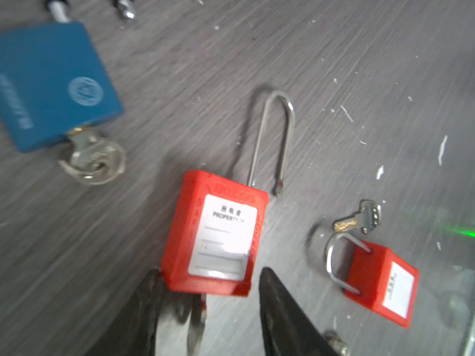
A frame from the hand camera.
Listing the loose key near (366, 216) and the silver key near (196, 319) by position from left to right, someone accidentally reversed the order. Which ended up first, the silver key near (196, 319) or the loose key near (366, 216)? the loose key
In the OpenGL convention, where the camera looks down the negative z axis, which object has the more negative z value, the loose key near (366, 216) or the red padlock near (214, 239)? the loose key
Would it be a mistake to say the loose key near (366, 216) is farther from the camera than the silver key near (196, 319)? no
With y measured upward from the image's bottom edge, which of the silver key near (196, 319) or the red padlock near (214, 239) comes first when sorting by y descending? the red padlock
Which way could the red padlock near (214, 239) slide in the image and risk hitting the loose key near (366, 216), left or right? right
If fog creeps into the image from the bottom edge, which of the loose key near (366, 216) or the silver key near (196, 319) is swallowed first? the silver key
